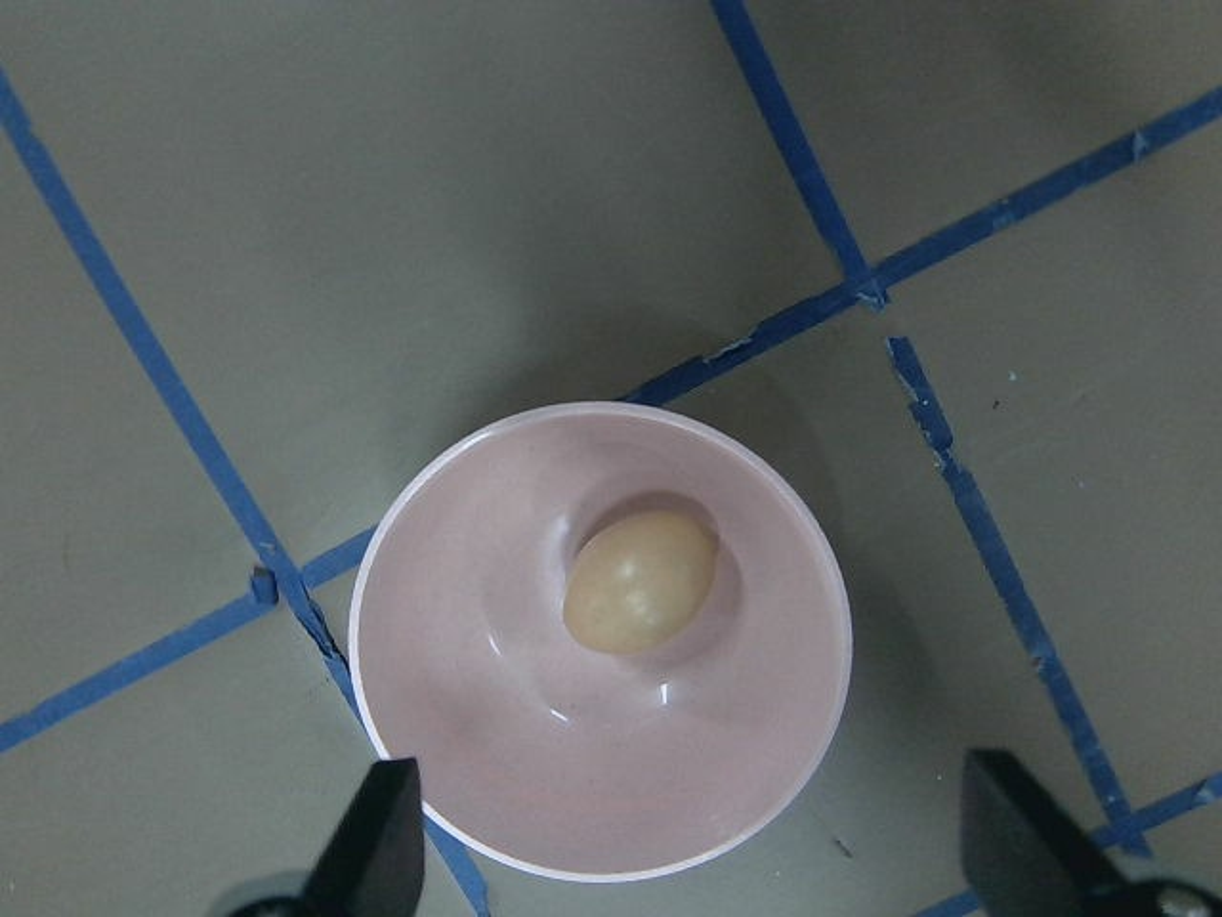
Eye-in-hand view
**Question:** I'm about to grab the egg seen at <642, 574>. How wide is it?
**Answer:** 0.047 m

